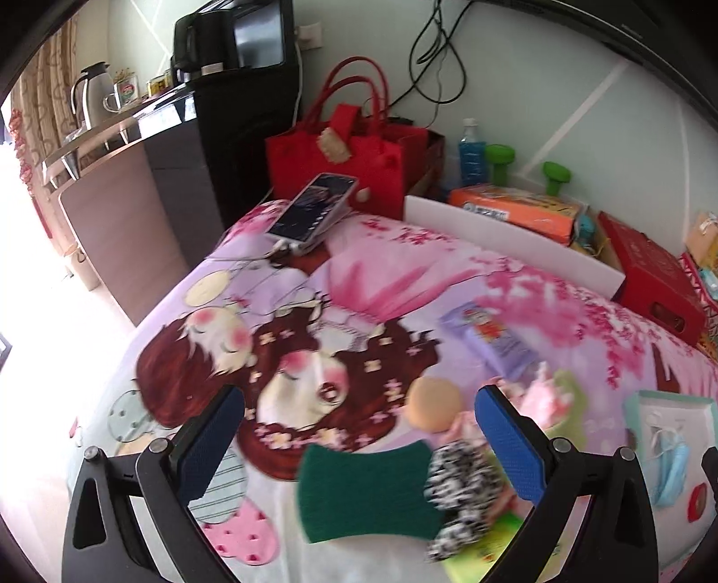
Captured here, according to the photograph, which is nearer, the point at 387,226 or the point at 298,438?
the point at 298,438

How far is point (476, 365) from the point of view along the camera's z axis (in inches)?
9.73

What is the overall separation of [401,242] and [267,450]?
31.5 centimetres

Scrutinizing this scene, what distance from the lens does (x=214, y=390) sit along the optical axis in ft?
0.75

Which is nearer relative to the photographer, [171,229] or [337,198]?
[337,198]

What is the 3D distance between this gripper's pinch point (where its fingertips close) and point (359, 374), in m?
0.12

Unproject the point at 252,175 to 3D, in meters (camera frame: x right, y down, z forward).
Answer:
(-0.229, -0.291, 0.521)

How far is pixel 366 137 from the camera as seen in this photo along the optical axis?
15.81 inches

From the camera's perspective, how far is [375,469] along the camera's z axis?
16.2 centimetres

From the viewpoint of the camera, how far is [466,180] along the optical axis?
1.870ft

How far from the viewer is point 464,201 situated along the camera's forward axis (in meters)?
0.44

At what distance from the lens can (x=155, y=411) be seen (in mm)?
208

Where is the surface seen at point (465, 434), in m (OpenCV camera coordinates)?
(0.083, 0.098, 0.187)

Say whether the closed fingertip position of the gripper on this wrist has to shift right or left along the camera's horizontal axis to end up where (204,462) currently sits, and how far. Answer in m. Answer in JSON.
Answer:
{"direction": "left", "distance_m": 0.048}

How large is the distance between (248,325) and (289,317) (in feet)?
0.14

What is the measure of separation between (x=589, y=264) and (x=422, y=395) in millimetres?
359

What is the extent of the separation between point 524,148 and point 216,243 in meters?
0.77

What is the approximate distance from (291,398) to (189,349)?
125 mm

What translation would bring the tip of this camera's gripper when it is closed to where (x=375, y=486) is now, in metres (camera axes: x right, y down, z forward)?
(0.012, 0.082, 0.023)

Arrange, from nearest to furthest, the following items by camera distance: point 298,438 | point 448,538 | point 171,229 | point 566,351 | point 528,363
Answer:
1. point 448,538
2. point 298,438
3. point 528,363
4. point 566,351
5. point 171,229

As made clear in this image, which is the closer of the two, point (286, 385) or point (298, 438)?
point (298, 438)

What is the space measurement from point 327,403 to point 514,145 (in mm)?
672

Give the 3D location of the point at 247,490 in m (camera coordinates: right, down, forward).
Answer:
(-0.088, 0.145, 0.172)

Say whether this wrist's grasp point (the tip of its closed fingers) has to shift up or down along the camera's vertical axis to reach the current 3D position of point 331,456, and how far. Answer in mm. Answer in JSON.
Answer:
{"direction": "down", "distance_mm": 67}

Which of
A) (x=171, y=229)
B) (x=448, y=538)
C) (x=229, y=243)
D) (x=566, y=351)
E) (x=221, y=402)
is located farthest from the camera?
(x=171, y=229)

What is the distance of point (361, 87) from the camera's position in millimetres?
547

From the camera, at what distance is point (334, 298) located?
0.31 meters
